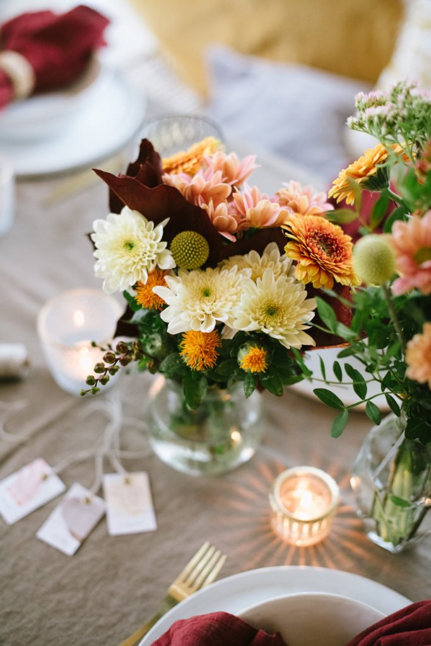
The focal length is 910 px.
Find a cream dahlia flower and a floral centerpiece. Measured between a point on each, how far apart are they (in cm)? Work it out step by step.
Cream dahlia flower: at (199, 299), depth ≈ 66.1 cm
Floral centerpiece: at (215, 282), depth ≈ 67.0 cm
Difference across the image ≈ 1.7 cm
Depth difference = 67.0 - 66.1 = 0.9 cm
Total distance = √(difference across the image² + depth difference²) = √(1.7² + 0.9²) = 1.9 cm
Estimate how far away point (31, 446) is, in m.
0.865
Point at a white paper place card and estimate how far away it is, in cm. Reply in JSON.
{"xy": [72, 520], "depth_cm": 81.2}
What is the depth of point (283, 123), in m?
1.343
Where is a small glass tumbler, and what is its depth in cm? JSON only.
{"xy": [76, 334], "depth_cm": 91.3}
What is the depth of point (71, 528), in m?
0.807
